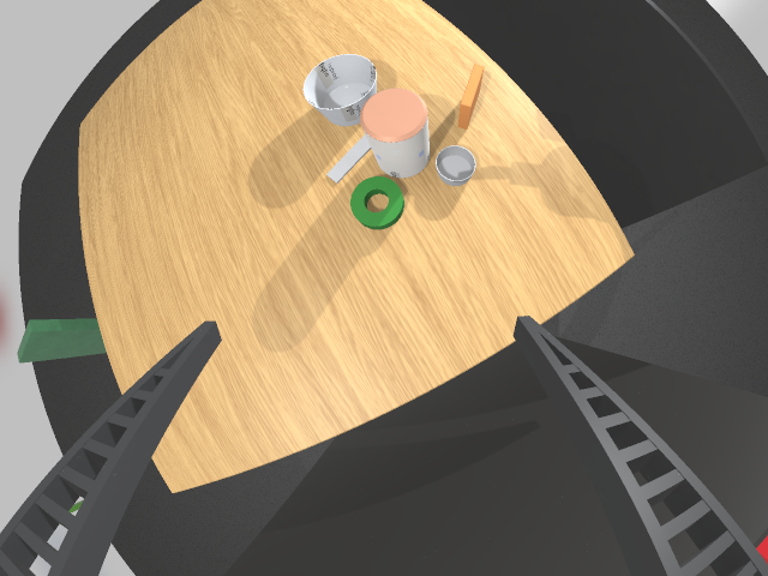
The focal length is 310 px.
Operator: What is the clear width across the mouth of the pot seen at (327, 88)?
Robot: 4.0 in
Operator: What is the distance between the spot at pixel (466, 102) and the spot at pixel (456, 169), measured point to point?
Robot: 3.7 in
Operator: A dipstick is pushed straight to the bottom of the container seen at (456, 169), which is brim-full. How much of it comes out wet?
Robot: 0.9 in
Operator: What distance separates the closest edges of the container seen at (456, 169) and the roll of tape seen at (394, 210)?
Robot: 2.1 in
